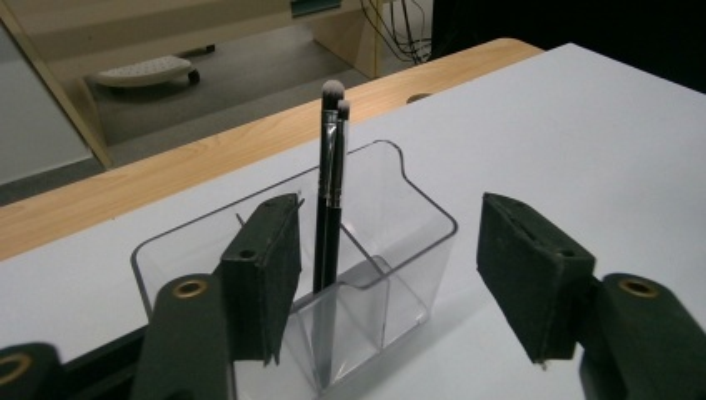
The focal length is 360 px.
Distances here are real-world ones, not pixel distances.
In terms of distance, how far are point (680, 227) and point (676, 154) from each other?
0.339ft

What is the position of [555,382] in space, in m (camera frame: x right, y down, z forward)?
(0.111, 0.101, 0.199)

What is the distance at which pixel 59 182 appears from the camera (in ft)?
3.93

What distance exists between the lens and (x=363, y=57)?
1695 mm

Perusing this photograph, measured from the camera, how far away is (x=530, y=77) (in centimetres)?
44.2

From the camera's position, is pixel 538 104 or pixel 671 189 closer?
pixel 671 189

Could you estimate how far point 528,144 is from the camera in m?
0.35

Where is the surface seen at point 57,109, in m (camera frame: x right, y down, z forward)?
(-0.889, -0.272, 1.074)

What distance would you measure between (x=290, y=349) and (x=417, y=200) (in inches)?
3.63

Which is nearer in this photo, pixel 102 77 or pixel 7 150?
pixel 7 150

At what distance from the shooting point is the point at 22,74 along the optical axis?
0.98 metres

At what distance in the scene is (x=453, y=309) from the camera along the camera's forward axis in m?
0.23

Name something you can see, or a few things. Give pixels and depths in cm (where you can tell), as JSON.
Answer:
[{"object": "brushes", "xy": [330, 182], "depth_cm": 16.8}, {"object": "holder", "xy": [420, 250]}]

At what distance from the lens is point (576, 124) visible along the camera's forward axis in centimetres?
37.2

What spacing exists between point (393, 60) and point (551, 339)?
187.7cm

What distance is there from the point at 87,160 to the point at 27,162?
151 millimetres

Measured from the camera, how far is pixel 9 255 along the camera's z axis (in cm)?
28.7

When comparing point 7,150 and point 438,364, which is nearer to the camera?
point 438,364
